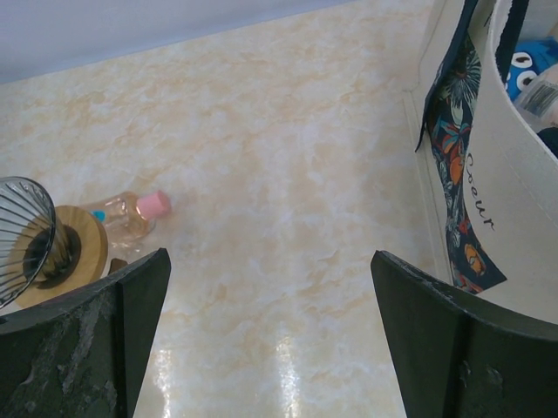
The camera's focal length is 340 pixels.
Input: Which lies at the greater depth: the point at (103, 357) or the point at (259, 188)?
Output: the point at (259, 188)
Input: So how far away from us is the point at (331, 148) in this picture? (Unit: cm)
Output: 45.3 centimetres
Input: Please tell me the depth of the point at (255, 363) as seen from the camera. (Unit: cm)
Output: 38.3 centimetres
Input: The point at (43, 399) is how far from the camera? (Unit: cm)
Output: 6.9 centimetres
